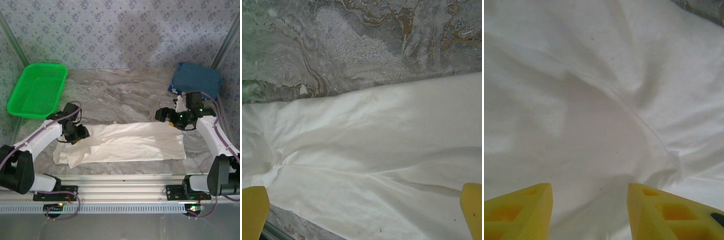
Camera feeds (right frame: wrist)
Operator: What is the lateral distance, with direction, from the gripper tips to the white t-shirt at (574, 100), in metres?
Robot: Best guess: 0.010 meters left.
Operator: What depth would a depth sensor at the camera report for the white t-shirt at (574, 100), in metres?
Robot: The depth is 0.135 meters.
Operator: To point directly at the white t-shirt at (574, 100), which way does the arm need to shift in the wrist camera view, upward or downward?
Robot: In the picture, up.
